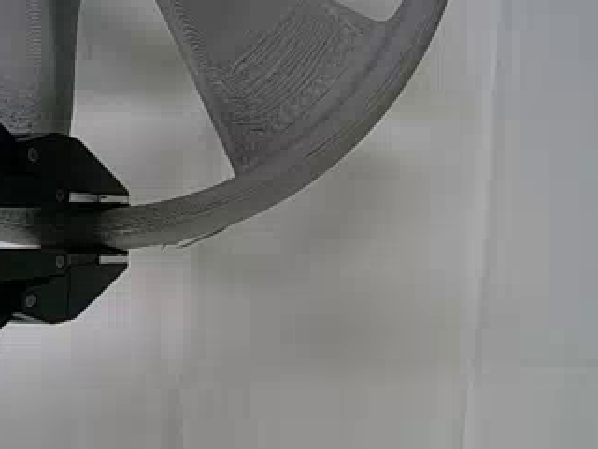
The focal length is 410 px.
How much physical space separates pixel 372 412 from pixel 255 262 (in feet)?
0.592

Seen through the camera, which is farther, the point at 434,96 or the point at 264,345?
the point at 434,96

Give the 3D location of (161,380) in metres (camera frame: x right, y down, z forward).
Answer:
(-0.110, 0.125, 0.319)

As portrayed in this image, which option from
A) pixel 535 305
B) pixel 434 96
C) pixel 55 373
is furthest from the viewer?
pixel 535 305

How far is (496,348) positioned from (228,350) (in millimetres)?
274

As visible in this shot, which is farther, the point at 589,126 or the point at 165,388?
the point at 589,126

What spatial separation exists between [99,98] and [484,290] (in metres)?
0.391

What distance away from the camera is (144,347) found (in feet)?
1.033

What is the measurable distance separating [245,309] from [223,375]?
0.187ft

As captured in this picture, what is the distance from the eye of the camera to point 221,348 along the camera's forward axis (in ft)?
1.090

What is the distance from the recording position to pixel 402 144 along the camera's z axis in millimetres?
382

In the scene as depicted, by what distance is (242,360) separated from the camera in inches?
13.27

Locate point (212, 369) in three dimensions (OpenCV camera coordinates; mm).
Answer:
(-72, 120, 330)

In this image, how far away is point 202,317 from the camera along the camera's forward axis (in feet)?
1.077

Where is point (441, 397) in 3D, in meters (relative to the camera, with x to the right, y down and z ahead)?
(0.140, 0.170, 0.396)

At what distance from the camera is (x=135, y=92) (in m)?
0.306

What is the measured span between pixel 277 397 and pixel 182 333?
0.328 ft

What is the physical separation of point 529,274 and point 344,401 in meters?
0.237

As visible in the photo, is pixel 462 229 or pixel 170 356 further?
pixel 462 229

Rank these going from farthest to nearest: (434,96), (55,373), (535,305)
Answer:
1. (535,305)
2. (434,96)
3. (55,373)

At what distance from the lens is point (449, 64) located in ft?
1.304

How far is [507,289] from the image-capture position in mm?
419

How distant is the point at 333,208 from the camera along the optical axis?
0.363m
